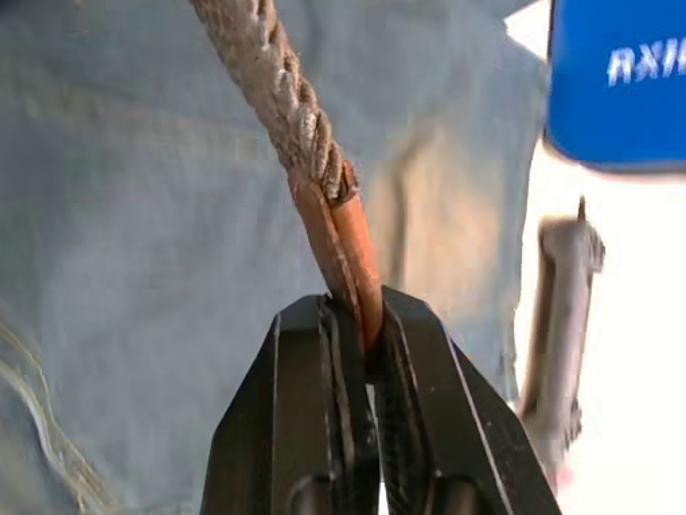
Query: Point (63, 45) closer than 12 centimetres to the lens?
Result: No
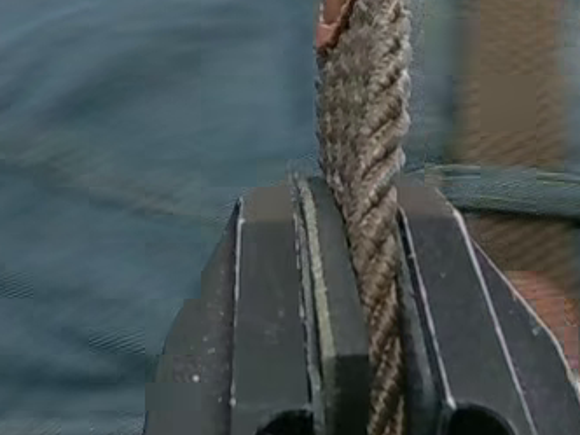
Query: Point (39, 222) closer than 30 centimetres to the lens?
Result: Yes
